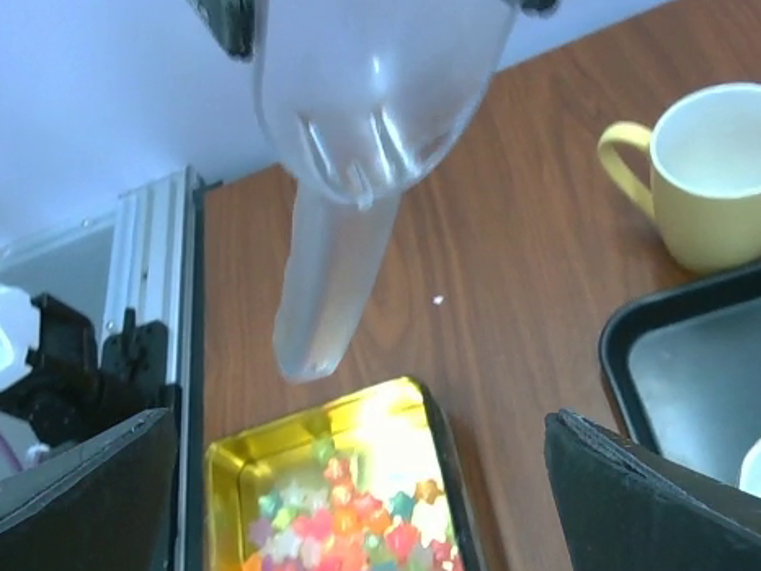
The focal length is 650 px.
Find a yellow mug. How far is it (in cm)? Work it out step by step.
Pixel: (720, 168)
Endpoints: (689, 95), (754, 257)
Size in the image = sqrt((754 - 689)**2 + (257 - 95)**2) = 175 px
Physical size ~ 10.6 cm
Depth = focal length * physical size / size in the image = 650 * 10.6 / 175 = 39.4 cm
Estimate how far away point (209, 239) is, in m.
0.643
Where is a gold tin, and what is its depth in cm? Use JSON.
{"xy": [342, 570], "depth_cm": 42.4}
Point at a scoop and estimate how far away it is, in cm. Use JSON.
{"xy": [374, 57], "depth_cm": 12.9}
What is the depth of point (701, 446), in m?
0.383
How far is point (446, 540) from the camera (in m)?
0.408
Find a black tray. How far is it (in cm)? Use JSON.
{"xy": [709, 371], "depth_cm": 40.1}
